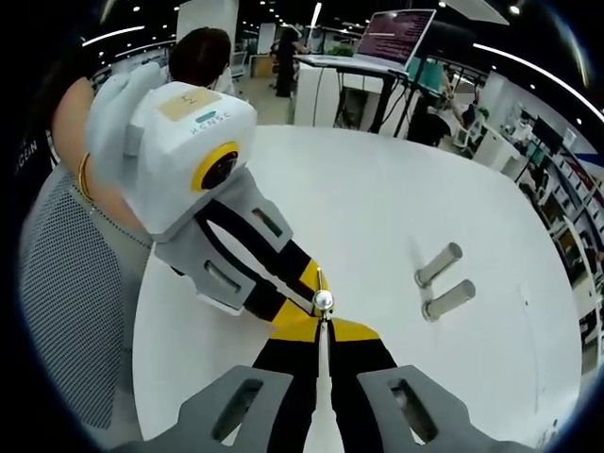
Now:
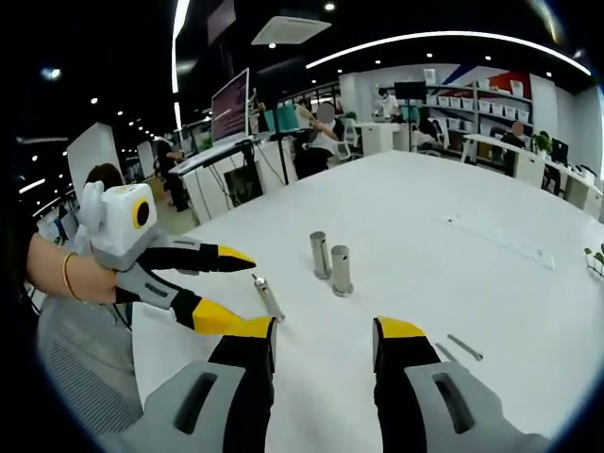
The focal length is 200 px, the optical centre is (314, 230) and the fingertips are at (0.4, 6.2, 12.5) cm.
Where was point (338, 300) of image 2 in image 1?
[422, 321]
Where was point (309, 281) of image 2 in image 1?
[405, 279]
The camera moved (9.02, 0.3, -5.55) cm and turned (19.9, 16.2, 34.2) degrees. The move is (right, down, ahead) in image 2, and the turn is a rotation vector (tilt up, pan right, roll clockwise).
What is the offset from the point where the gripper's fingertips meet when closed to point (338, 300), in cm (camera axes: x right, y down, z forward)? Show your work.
Match in image 1: (422, 321)
Lens distortion: too large to triangulate
Estimated depth ≈ 23.2 cm
Right of the camera ≈ 2.9 cm
Down from the camera ≈ 8.5 cm
From the fingertips = (right, down, depth) - fingertips = (2.9, 8.5, 23.2) - (0.4, 6.2, 12.5) = (2.5, 2.3, 10.7) cm
Would closing now pinch that exact spot? no
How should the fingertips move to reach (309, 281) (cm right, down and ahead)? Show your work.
Match in image 1: (405, 279)
Lens distortion: too large to triangulate
Estimated depth ≈ 26.6 cm
Right of the camera = (x - centre x) * depth / focal length = (309 - 314) * 26.6 / 200 = -0.7 cm
Down from the camera = (y - centre y) * depth / focal length = (281 - 230) * 26.6 / 200 = 6.8 cm
From the fingertips = (right, down, depth) - fingertips = (-0.7, 6.8, 26.6) - (0.4, 6.2, 12.5) = (-1.1, 0.6, 14.1) cm
Would closing now pinch that exact spot? no
